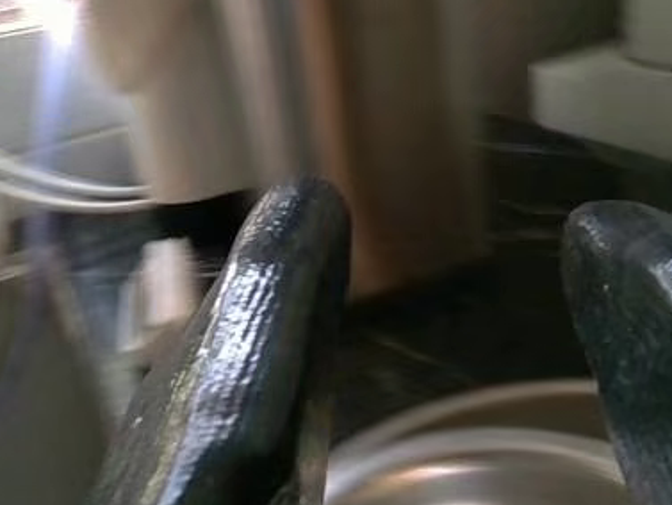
Along the camera's viewing axis, the point at (284, 61) is 28 cm out.
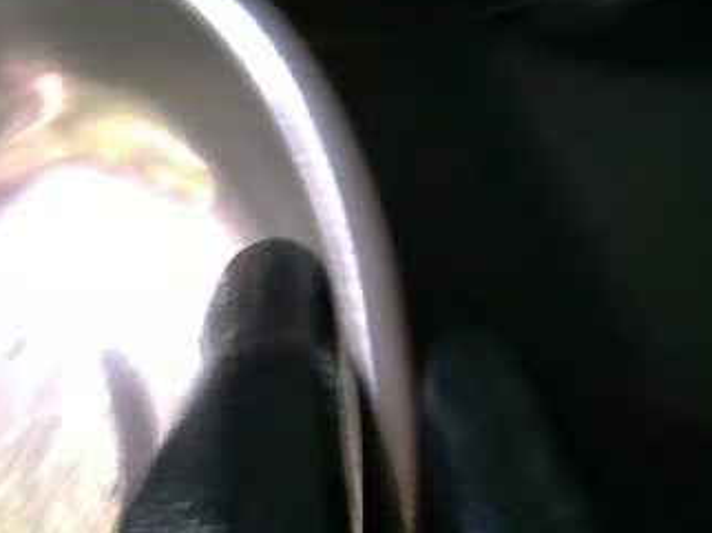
Along the camera's viewing axis, the point at (270, 91) is 9 cm out.
